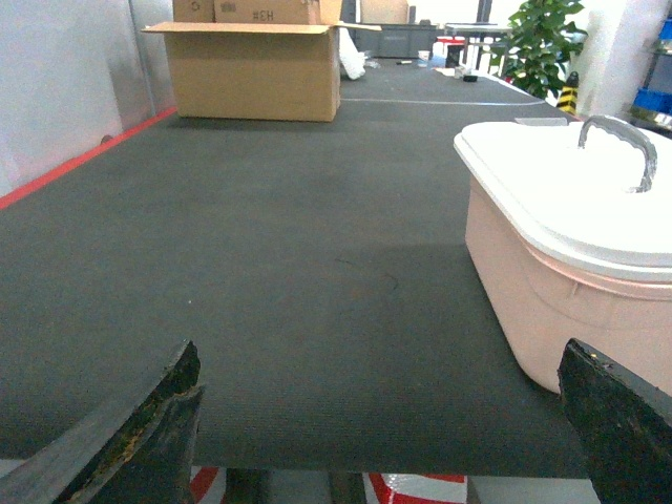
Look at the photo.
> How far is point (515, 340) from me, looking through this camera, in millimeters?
about 378 mm
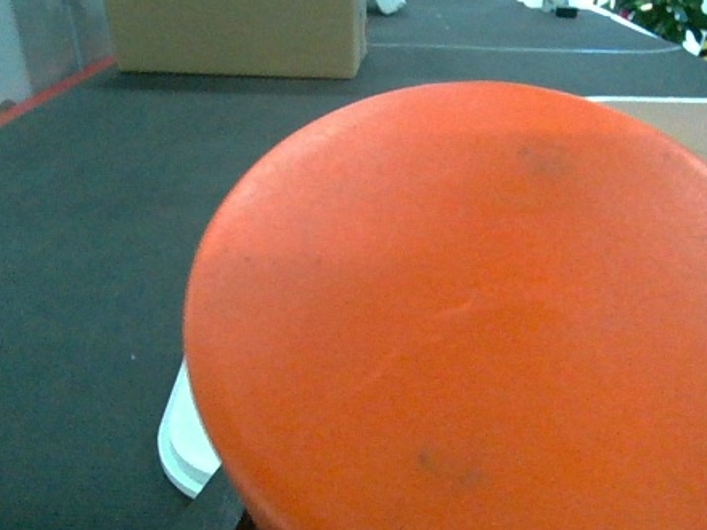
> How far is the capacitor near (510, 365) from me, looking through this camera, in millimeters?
about 61 mm
